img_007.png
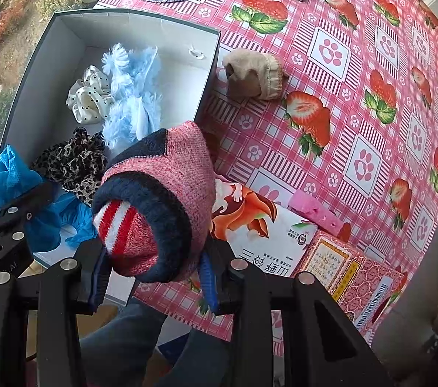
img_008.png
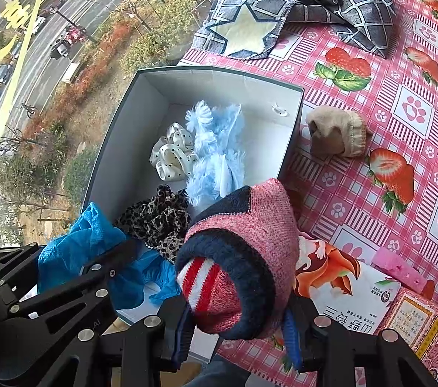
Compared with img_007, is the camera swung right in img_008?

no

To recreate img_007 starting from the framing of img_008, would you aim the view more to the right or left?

right

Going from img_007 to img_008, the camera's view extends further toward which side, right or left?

left

